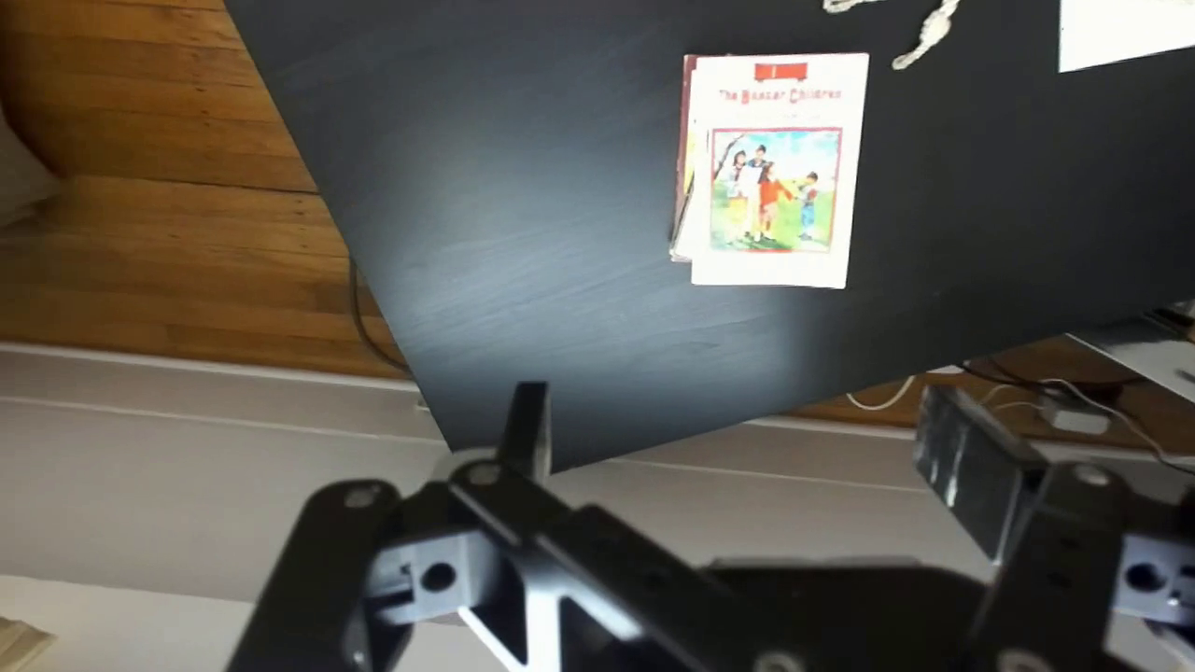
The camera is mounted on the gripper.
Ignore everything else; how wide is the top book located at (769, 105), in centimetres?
About 15.2 cm, judging by the image.
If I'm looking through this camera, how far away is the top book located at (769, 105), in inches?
I'd say 22.3 in.
